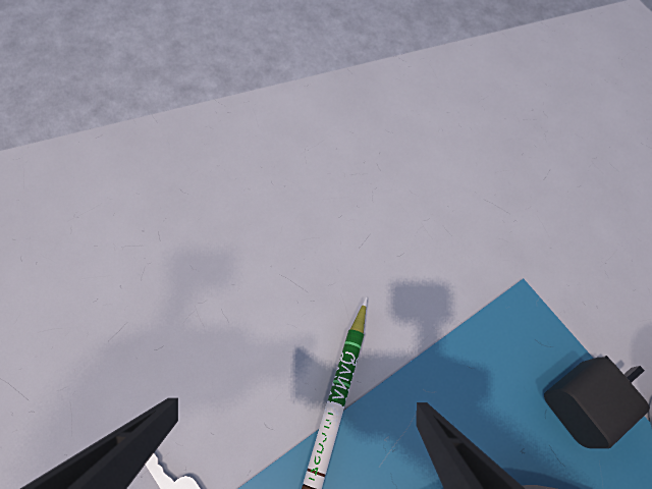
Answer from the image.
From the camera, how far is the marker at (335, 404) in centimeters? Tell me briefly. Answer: I'd estimate 26.9 cm.
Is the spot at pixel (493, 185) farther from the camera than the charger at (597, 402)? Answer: Yes.
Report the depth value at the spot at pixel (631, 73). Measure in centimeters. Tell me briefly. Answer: Maybe 46.1 cm.
